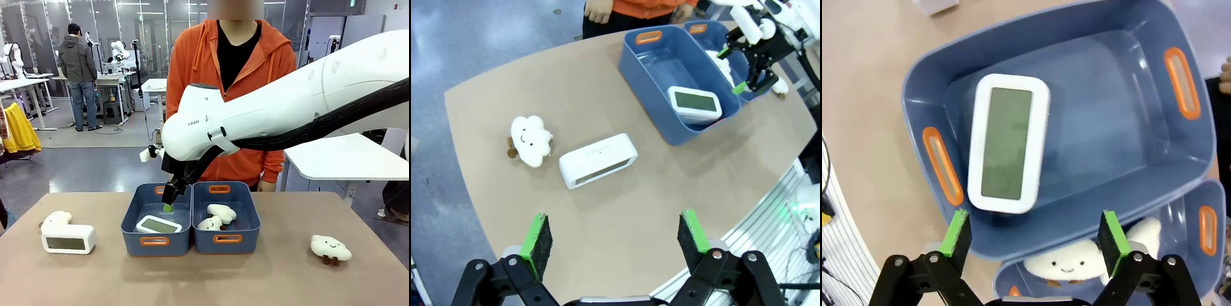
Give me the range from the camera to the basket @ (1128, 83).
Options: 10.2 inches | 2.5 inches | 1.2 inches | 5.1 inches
10.2 inches
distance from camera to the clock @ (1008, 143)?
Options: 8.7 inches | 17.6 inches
8.7 inches
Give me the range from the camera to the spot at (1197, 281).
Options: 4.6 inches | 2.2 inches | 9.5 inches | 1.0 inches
9.5 inches
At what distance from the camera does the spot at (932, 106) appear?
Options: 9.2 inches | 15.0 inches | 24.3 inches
9.2 inches
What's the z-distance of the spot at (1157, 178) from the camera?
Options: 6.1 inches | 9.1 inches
9.1 inches
